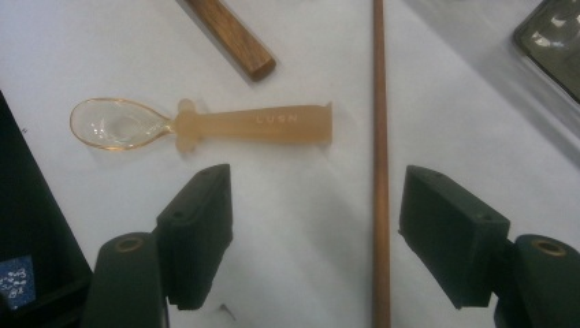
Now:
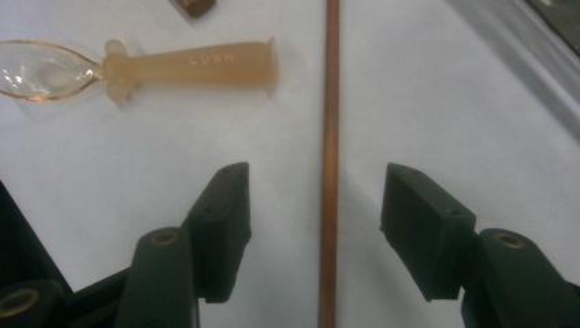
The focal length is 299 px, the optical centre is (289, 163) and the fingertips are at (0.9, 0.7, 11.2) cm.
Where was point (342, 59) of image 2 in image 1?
[389, 121]
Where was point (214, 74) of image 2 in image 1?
[272, 131]
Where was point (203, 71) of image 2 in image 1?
[263, 129]
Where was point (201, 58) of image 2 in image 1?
[267, 118]
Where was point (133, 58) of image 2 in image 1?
[201, 115]
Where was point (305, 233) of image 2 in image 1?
[358, 267]
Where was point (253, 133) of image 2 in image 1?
[307, 185]
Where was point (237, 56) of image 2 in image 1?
[299, 117]
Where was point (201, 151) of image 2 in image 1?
[258, 199]
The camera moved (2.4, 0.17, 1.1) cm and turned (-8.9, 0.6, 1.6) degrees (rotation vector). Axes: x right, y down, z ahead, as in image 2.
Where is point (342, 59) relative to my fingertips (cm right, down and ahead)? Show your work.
In image 1: (389, 121)
Lens distortion: small
Without the rotation = (389, 121) rotated by (8.9, -0.6, -1.6) degrees = (387, 70)
Disparity in x = 387 - 342 = 45 px
Pixels from centre = 387 - 289 = 98 px
Depth = (focal length * move right - pixels from centre * move ahead) / disparity = (299 * 2.4 - 98 * 1.1) / 45 = (717.6 - 107.8) / 45 = 609.8 / 45 = 13.6 cm
Right of the camera = (x - centre x) * depth / focal length = (342 - 289) * 13.6 / 299 = 2.4 cm
Down from the camera = (y - centre y) * depth / focal length = (59 - 163) * 13.6 / 299 = -4.7 cm
From the fingertips = (right, down, depth) - fingertips = (2.4, -4.7, 13.6) - (0.9, 0.7, 11.2) = (1.5, -5.4, 2.4) cm
Would closing now pinch that exact spot? no
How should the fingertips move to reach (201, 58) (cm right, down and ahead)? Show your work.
In image 1: (267, 118)
Lens distortion: small
Without the rotation = (267, 118) rotated by (8.9, -0.6, -1.6) degrees = (261, 70)
Disparity in x = 261 - 201 = 60 px
Pixels from centre = 261 - 289 = -28 px
Depth = (focal length * move right - pixels from centre * move ahead) / disparity = (299 * 2.4 - (-28) * 1.1) / 60 = (717.6 - (-30.8)) / 60 = 748.4 / 60 = 12.5 cm
Right of the camera = (x - centre x) * depth / focal length = (201 - 289) * 12.5 / 299 = -3.7 cm
Down from the camera = (y - centre y) * depth / focal length = (58 - 163) * 12.5 / 299 = -4.4 cm
From the fingertips = (right, down, depth) - fingertips = (-3.7, -4.4, 12.5) - (0.9, 0.7, 11.2) = (-4.6, -5.1, 1.3) cm
Would closing now pinch that exact spot? no
